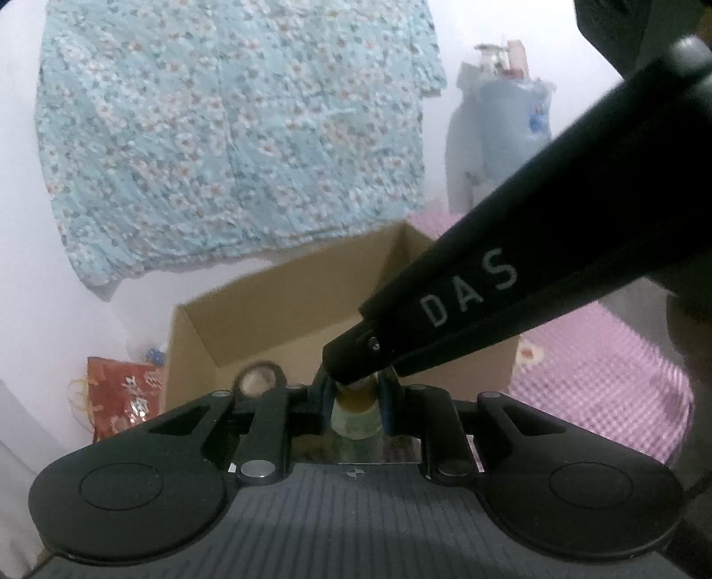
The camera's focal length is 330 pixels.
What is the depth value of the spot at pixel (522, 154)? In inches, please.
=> 36 in
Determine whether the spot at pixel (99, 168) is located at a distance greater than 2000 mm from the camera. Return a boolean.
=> false
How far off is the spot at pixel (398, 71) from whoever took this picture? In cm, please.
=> 88 cm
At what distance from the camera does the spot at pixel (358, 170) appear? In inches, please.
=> 40 in
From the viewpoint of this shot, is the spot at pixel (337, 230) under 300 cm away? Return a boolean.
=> true
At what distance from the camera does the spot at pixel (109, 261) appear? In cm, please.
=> 86 cm
